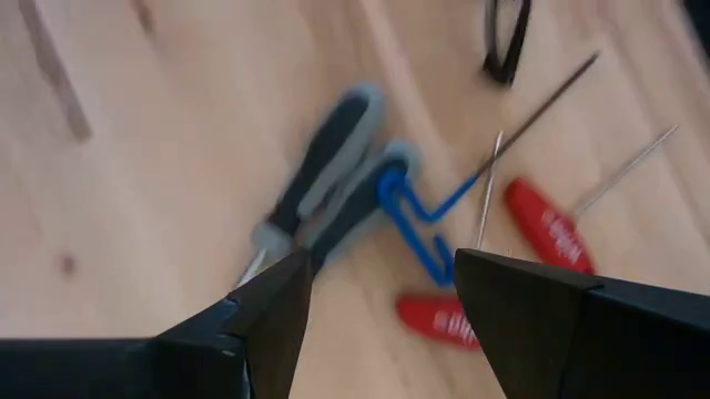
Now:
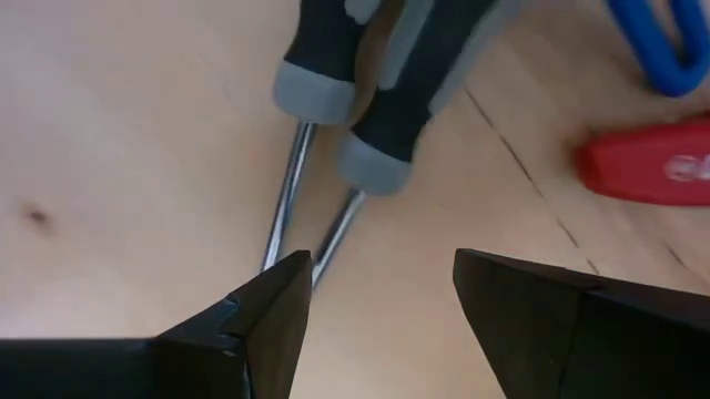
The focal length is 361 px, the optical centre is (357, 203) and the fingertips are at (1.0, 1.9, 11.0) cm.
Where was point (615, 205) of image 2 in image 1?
[416, 336]
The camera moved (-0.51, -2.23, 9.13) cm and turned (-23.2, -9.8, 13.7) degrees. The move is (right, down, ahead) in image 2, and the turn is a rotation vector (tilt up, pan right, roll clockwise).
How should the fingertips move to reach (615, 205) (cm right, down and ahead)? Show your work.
Same point in image 1: (416, 336)
Lens distortion: small
Corrected for the turn = (416, 336) rotated by (23.2, 9.8, -13.7) degrees = (490, 163)
Disparity in x = 490 - 615 = -125 px
Pixels from centre = 490 - 357 = 133 px
Depth = (focal length · move right - pixels from centre · move ahead) / disparity = (361 · (-0.51) - 133 · 9.13) / (-125) = (-184.11 - 1214.29) / (-125) = -1398.4 / (-125) = 11.2 cm
Right of the camera = (x - centre x) · depth / focal length = (615 - 357) · 11.2 / 361 = 8.0 cm
Down from the camera = (y - centre y) · depth / focal length = (205 - 203) · 11.2 / 361 = 0.1 cm
Offset = (right, down, depth) - fingertips = (8.0, 0.1, 11.2) - (1.0, 1.9, 11.0) = (7.0, -1.8, 0.2) cm
Between the fingers? no
